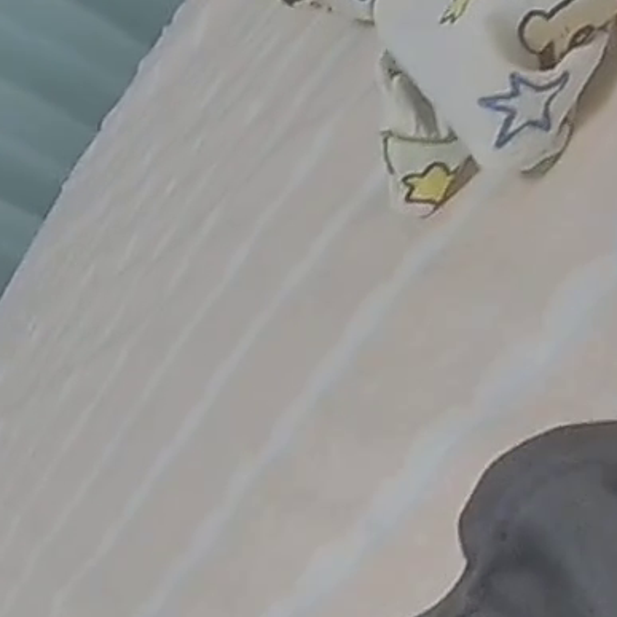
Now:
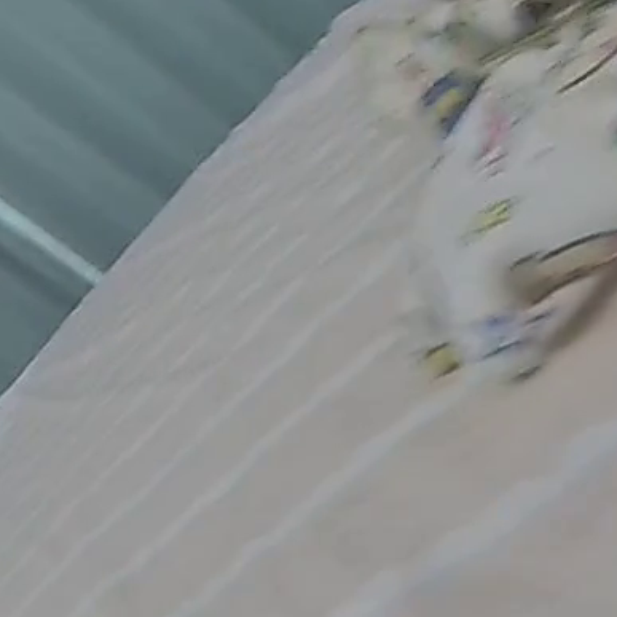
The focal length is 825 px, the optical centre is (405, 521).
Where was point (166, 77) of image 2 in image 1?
[29, 95]
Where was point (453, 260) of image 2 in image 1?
[439, 44]
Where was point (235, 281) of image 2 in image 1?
[148, 240]
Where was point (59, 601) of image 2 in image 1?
out of view
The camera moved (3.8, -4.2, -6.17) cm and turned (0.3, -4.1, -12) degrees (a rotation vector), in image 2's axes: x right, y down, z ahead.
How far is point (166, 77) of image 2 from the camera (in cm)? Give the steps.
Same point in image 1: (29, 95)
Lens distortion: too large to triangulate
Estimated depth ≈ 145.4 cm
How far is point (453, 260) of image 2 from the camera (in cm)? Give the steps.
Same point in image 1: (439, 44)
Lens distortion: too large to triangulate
Estimated depth ≈ 29.1 cm
